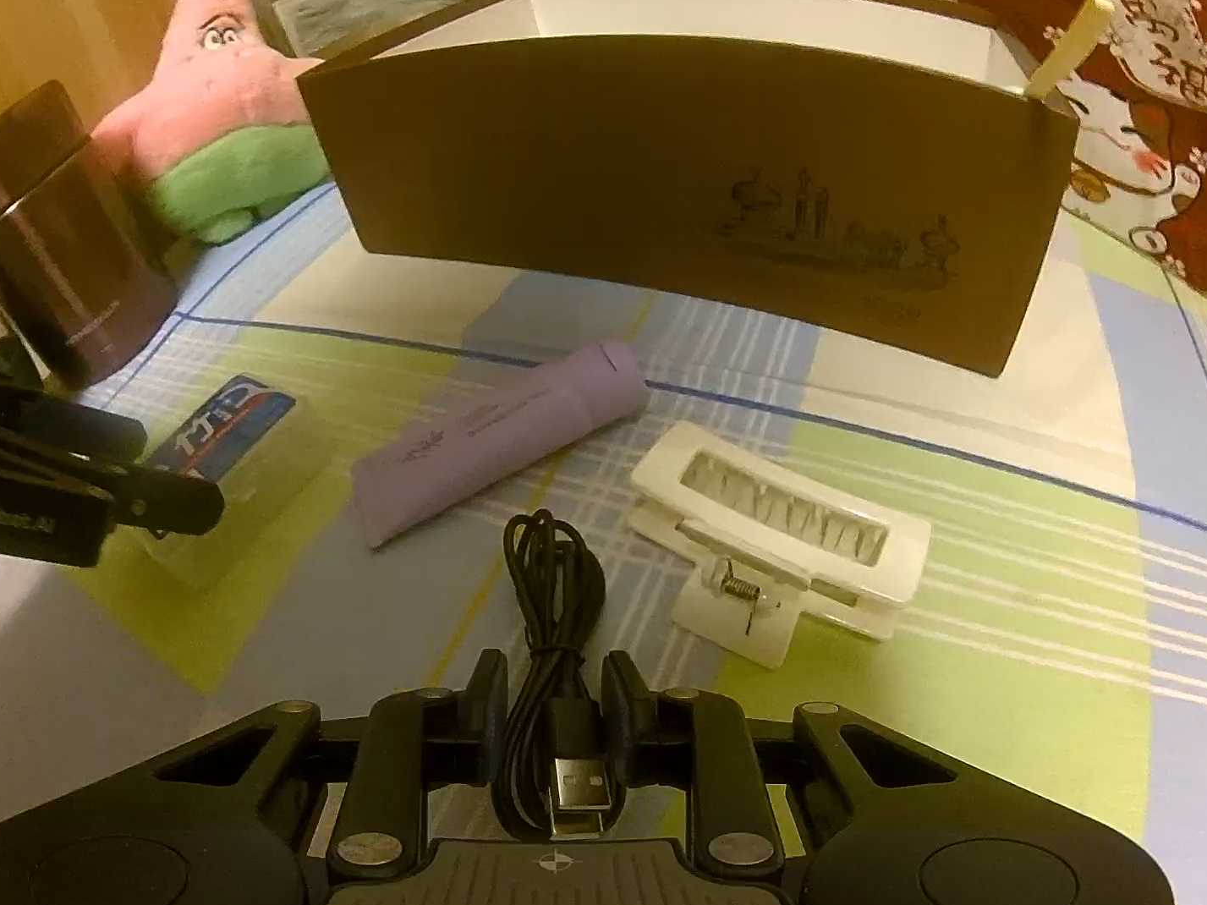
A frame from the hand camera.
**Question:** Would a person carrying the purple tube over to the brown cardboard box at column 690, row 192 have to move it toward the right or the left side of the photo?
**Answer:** right

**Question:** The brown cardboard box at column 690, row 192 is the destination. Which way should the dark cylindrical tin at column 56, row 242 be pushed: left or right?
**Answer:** right

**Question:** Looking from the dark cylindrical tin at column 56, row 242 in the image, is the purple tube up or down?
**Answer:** down

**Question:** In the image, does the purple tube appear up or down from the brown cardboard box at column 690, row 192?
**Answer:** down

